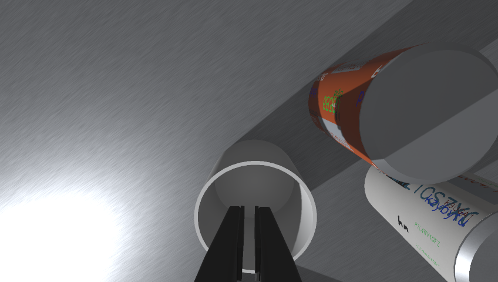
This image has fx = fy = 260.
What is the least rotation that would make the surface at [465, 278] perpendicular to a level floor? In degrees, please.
Approx. 46°
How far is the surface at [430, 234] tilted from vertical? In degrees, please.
Approx. 0°
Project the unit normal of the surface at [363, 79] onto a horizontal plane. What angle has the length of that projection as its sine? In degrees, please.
Approx. 90°
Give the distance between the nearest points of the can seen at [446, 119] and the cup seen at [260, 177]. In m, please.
Approx. 0.035 metres
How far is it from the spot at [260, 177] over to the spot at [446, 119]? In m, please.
Approx. 0.159 metres
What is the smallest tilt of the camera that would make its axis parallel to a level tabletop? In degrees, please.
Approx. 78°
